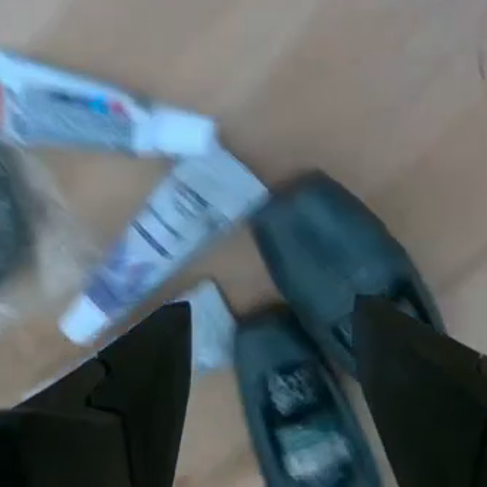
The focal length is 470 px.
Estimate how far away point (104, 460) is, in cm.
5.4
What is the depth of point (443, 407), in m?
0.07
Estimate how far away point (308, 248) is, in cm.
15.8
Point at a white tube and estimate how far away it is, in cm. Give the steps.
Position in the image: (210, 193)
Edge pixels: (133, 222), (174, 273)
Apparent span = √((174 - 133)² + (273 - 222)²) = 65 px
Actual span ≈ 2.6 cm
Depth = focal length × actual span / apparent span = 470 × 2.6 / 65 = 18.8 cm
